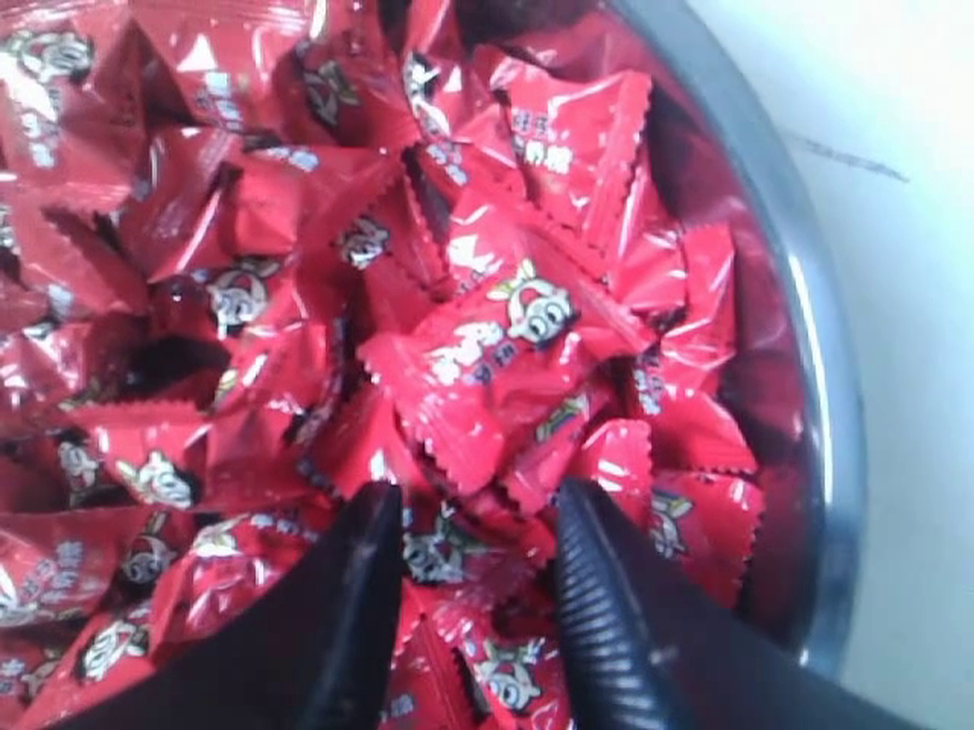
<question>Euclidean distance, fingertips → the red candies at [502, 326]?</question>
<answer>Right now, the red candies at [502, 326] is 0.03m from the gripper tips.</answer>
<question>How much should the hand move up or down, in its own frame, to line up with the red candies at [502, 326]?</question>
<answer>The TCP, moving up or down in the tool frame to center on the red candies at [502, 326], needs to go 0.03m up.</answer>
